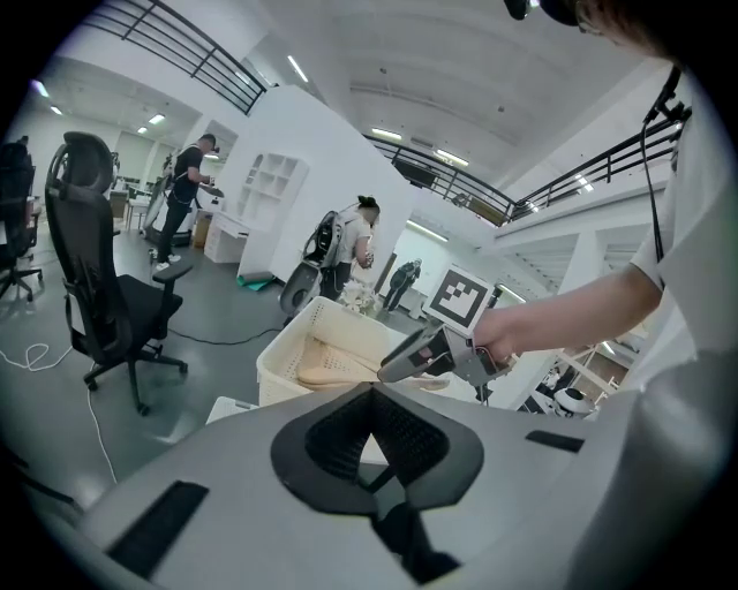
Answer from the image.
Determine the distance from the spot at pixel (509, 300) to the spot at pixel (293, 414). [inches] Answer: 252.5 in
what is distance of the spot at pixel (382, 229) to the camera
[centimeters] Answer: 224.9 cm
